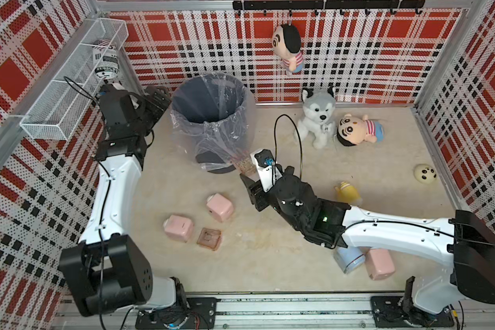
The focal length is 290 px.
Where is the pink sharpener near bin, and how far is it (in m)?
(219, 207), 0.873 m
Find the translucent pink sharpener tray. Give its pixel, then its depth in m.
(209, 238), 0.883 m
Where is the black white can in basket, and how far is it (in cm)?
(105, 56), 79.6 cm
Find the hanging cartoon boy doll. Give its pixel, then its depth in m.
(287, 40), 0.926 m
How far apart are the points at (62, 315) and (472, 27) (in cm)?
148.4
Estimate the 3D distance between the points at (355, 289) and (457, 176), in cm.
57.0
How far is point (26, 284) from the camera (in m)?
0.668
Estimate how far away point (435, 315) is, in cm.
62.7
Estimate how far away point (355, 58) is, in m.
1.119
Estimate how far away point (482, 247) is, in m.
0.469
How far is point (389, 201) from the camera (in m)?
0.961
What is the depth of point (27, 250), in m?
0.667
